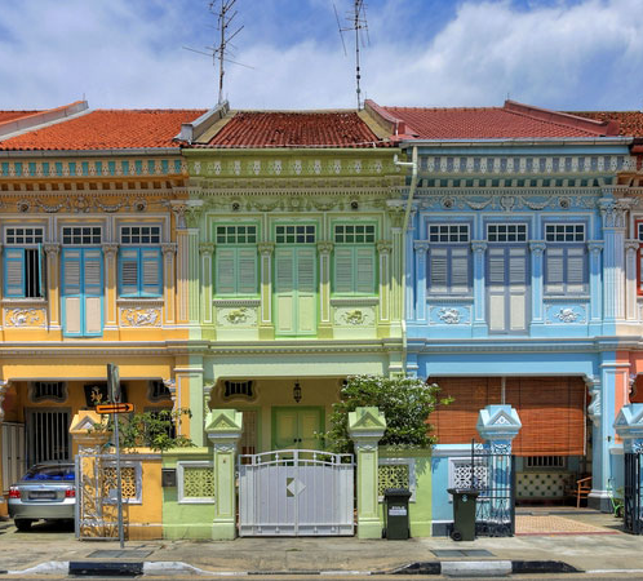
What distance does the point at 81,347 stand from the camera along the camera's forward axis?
1756 centimetres

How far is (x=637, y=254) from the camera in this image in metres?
17.9

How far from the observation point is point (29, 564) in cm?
1178

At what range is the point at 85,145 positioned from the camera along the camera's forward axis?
17565mm

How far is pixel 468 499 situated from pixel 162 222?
8504 millimetres

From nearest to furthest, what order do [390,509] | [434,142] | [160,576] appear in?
[160,576]
[390,509]
[434,142]

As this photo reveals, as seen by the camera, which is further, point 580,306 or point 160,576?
point 580,306

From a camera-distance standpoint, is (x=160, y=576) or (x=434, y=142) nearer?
(x=160, y=576)

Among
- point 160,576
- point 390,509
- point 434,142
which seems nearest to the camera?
point 160,576

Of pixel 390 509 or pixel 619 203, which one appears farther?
pixel 619 203

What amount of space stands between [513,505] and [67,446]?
10658mm

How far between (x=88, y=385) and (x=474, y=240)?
9.24 metres

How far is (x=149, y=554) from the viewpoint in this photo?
40.0ft

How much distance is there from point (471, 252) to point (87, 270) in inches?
321

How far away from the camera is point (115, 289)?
695 inches

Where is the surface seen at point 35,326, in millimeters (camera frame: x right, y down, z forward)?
(-6037, 749, 17705)

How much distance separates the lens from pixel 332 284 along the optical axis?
17758mm

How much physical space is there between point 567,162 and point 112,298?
32.5 feet

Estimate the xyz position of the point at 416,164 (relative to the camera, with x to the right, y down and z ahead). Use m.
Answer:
(1.92, -2.55, 16.98)

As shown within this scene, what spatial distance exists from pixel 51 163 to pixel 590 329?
1176cm

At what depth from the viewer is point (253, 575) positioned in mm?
11350

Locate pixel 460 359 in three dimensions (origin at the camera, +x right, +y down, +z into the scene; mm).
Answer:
(2932, 1457, 17850)

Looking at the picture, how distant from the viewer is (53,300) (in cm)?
1766
